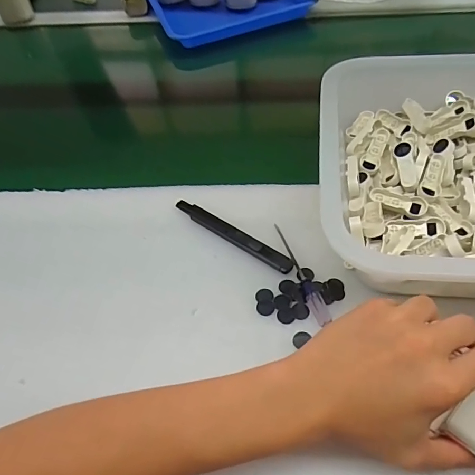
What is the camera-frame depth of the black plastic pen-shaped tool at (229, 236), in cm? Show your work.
Opposite edges: (176, 202), (292, 269)
Real size across the line of sight ≈ 12.7 cm
Size in pixels = √((292 − 176)² + (269 − 202)²) = 134 px
Focal length ≈ 410 px
Distance = focal length × real size / size in pixels = 410 × 12.7 / 134 = 38.9 cm
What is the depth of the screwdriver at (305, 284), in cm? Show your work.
Opposite edges: (276, 224), (326, 324)
Real size across the line of sight ≈ 9.9 cm
Size in pixels = √((326 − 276)² + (324 − 224)²) = 112 px
Distance = focal length × real size / size in pixels = 410 × 9.9 / 112 = 36.2 cm
